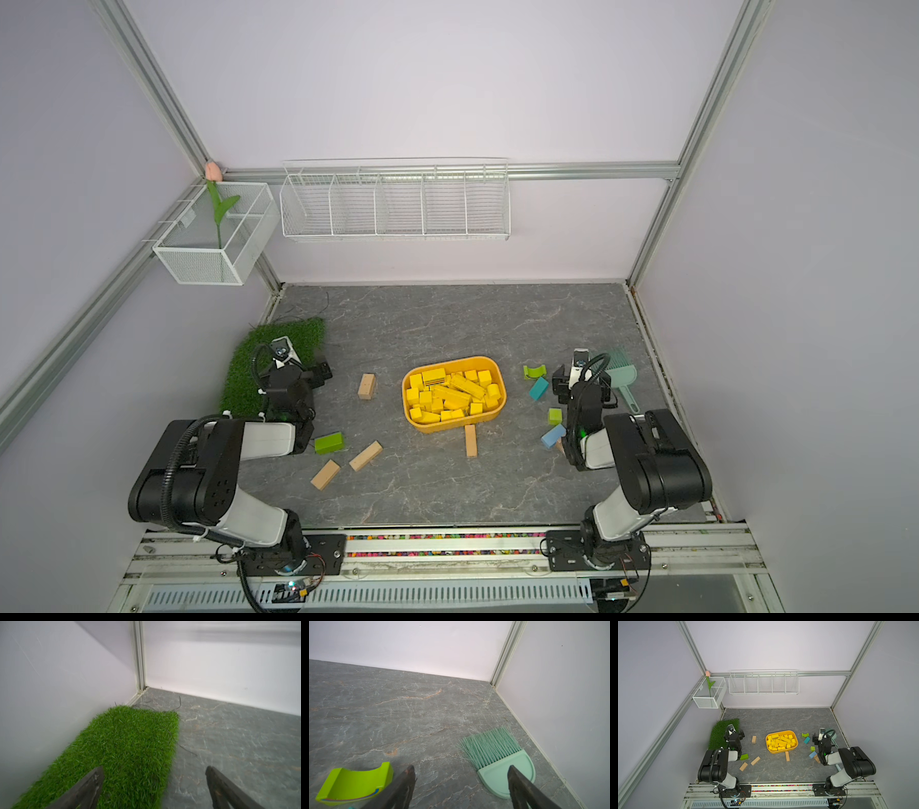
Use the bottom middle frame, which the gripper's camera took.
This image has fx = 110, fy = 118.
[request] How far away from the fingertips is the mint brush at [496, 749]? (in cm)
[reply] 14.0 cm
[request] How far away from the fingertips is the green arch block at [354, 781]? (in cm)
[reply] 13.4 cm
